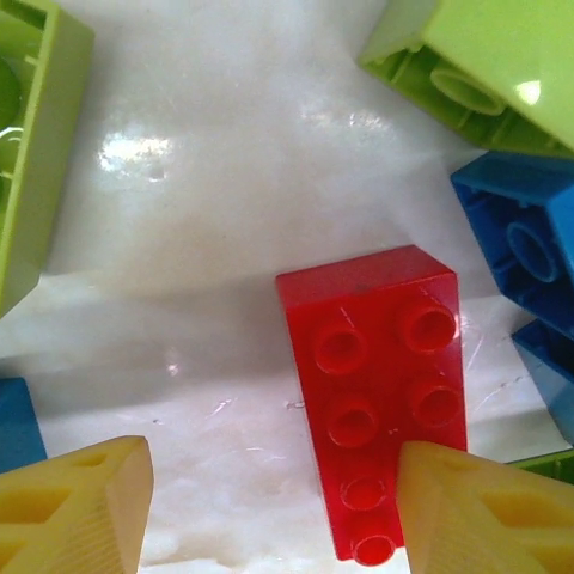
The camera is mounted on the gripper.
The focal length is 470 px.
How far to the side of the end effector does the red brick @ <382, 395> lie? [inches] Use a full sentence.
Lining my fingers up with the red brick @ <382, 395> takes a sideways move of 0.8 in to the right.
